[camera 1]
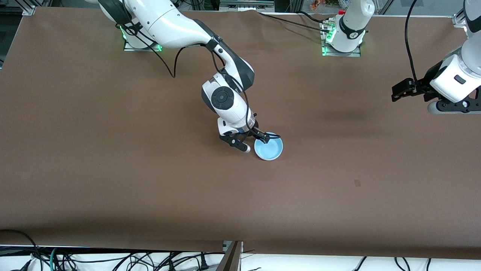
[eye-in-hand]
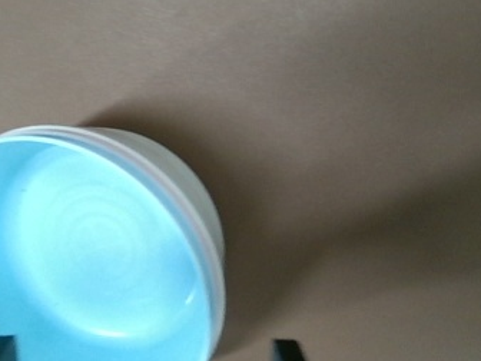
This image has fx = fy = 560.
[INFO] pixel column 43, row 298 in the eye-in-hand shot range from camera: 24.5 centimetres
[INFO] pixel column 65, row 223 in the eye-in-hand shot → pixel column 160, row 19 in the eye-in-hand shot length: 9.6 centimetres
